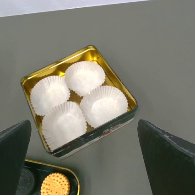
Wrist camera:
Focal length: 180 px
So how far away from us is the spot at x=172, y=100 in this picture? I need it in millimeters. 356 mm from the camera.
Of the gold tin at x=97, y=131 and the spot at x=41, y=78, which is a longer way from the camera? The spot at x=41, y=78 is the more distant one.
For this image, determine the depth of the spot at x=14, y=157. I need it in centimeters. About 11.3 cm from the camera.
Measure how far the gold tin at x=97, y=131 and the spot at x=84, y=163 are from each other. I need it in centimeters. Straight line: 6.7 cm.
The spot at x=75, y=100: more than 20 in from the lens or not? no
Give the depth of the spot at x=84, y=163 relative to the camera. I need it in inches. The spot at x=84, y=163 sits about 12.4 in away.
